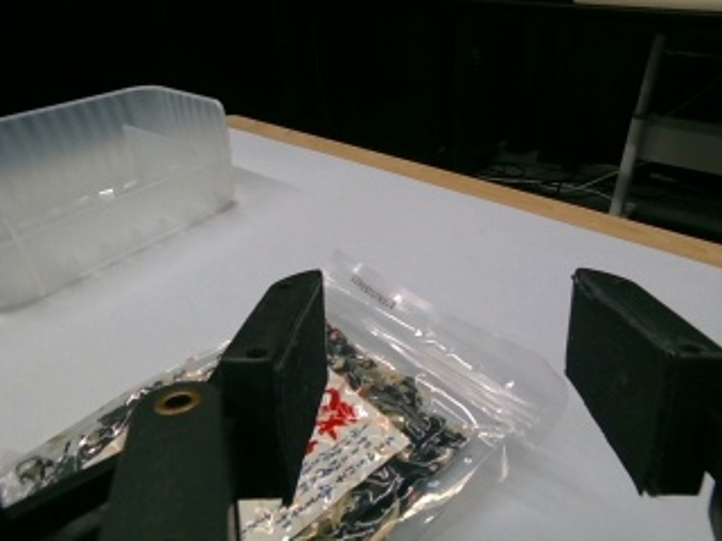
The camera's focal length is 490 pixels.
Along the camera's viewing axis, pixel column 89, row 253 is 390 millimetres out.
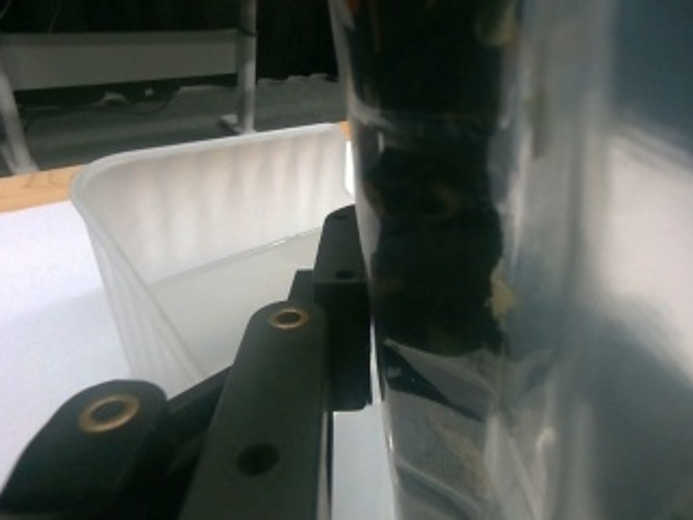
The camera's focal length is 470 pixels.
Along the camera's viewing axis, pixel column 282, row 399 is 61 millimetres out.
